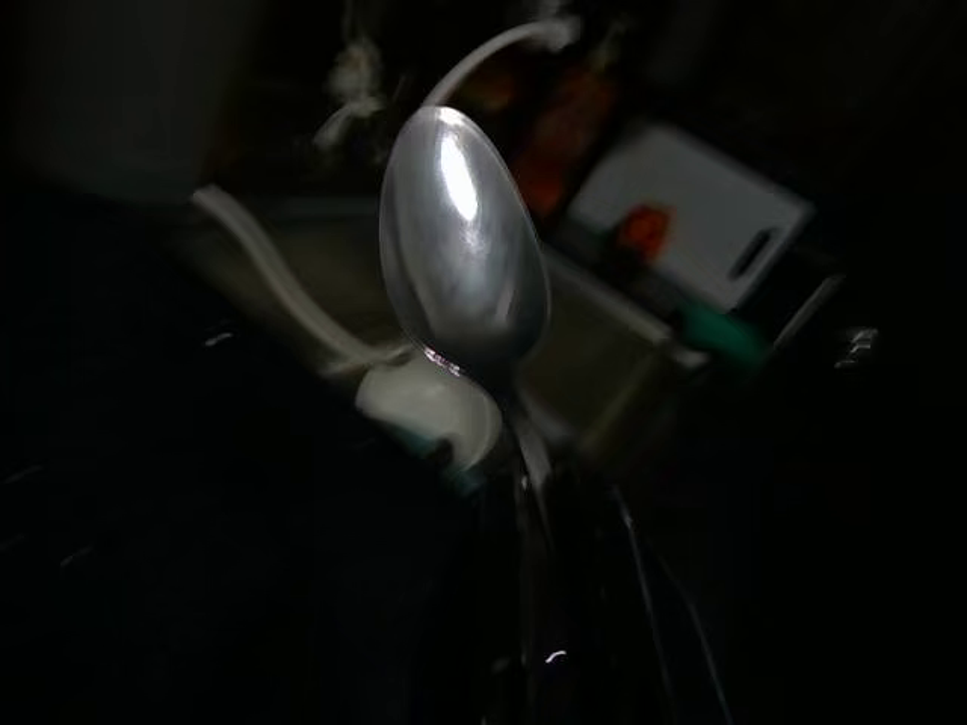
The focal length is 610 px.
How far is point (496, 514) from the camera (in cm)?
9.0
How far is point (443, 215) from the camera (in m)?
0.126
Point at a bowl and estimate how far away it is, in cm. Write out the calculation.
Pixel: (429, 407)
Endpoints: (370, 370), (496, 441)
Span in pixels = sqrt((496 - 370)**2 + (441 - 370)**2) = 145 px
Real span ~ 14.6 cm
Depth = focal length * real span / span in pixels = 610 * 14.6 / 145 = 61.4 cm
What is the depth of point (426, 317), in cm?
13.3
